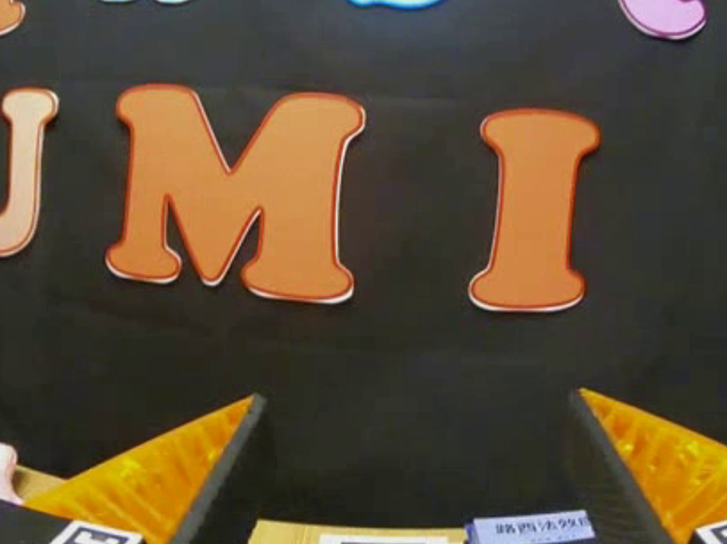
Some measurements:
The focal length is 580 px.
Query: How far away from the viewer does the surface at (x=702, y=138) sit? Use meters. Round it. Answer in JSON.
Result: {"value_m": 0.79}
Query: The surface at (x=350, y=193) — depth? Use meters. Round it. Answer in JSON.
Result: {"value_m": 0.82}
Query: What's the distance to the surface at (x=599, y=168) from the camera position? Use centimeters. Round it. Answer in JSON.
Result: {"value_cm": 80}
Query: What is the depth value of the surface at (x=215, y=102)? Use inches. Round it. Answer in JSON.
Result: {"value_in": 33}
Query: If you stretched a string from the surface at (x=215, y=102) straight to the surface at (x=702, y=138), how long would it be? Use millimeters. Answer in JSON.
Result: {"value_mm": 766}
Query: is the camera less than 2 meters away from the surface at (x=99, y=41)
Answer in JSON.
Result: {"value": true}
